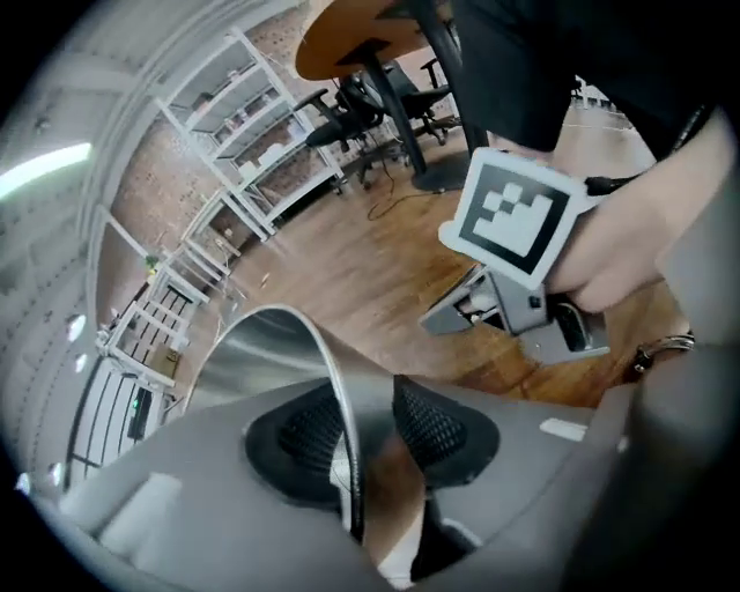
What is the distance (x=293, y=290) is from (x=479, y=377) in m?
0.74

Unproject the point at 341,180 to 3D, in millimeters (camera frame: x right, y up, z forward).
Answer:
(-260, 1041, 1462)

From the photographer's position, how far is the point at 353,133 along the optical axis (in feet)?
3.19

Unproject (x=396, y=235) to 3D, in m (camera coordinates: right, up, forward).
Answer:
(0.100, 0.214, 0.634)

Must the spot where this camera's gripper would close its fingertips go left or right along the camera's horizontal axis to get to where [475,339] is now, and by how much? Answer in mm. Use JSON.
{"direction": "right", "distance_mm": 197}

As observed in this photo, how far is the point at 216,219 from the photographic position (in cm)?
189.5

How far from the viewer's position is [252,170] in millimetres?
1325

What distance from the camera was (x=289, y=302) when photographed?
2.309ft

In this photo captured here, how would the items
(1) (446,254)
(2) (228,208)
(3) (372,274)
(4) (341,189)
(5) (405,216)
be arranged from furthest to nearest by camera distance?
1. (2) (228,208)
2. (4) (341,189)
3. (5) (405,216)
4. (3) (372,274)
5. (1) (446,254)

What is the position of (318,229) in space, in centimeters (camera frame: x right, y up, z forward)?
(-33.2, 40.9, 107.8)

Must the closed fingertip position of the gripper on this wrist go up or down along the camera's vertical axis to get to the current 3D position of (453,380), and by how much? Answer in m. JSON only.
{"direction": "down", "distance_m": 0.107}

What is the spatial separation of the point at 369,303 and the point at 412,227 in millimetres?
343

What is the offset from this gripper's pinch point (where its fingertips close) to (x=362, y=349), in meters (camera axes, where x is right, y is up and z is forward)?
(-0.025, -0.087, 0.300)

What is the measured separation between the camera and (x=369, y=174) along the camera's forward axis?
1.39 metres

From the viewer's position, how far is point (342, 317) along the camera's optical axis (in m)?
0.51

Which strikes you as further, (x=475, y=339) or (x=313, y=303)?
(x=313, y=303)

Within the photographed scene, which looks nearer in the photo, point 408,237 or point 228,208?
point 408,237

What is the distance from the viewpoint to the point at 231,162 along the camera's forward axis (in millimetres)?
1483

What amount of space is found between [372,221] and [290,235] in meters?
0.87

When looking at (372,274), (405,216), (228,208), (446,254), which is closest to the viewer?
(446,254)

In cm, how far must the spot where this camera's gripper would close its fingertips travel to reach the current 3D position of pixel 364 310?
37.3

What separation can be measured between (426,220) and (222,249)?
2.94 m

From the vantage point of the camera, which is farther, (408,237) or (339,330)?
(408,237)

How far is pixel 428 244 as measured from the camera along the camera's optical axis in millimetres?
524

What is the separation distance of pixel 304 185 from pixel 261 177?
26.27 inches

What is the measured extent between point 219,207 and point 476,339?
2.43 m

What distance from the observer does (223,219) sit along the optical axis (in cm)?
193.9
